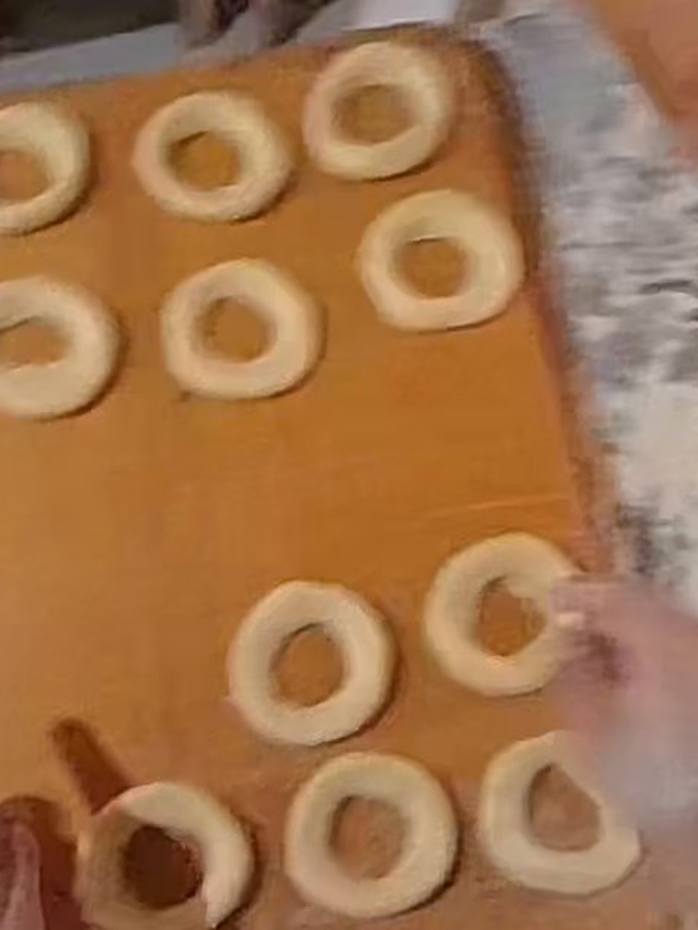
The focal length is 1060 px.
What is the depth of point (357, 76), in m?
0.605
